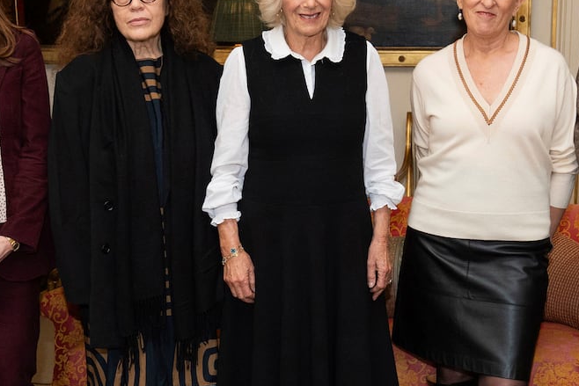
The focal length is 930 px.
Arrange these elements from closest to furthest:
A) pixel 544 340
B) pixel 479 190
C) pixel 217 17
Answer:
pixel 479 190, pixel 544 340, pixel 217 17

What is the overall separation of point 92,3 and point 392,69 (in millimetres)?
3533

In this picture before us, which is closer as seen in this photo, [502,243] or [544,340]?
[502,243]

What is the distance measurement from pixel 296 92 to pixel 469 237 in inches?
23.9

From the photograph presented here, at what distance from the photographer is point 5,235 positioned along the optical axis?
262cm

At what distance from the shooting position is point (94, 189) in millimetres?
2545

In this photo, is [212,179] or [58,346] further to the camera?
[58,346]

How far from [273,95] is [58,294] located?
130cm

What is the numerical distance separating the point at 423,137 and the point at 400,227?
106 centimetres

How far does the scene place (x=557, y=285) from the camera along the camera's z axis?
3.21 meters

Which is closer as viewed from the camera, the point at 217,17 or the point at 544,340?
the point at 544,340

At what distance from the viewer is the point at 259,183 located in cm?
250

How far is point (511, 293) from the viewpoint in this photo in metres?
2.47

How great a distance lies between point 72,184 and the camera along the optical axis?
8.41 ft

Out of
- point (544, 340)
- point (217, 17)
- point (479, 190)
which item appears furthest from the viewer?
point (217, 17)

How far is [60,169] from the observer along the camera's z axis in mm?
2572

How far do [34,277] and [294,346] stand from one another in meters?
0.79

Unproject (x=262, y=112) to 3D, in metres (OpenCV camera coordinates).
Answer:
(-0.07, -0.21, 2.46)

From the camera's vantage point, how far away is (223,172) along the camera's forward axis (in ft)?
8.25

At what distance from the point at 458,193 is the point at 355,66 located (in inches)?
17.4

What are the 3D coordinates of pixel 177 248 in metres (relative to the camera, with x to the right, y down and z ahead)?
(-0.31, 0.15, 2.59)

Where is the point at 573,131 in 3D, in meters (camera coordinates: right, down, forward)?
(0.79, -0.17, 2.56)

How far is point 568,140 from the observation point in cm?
255
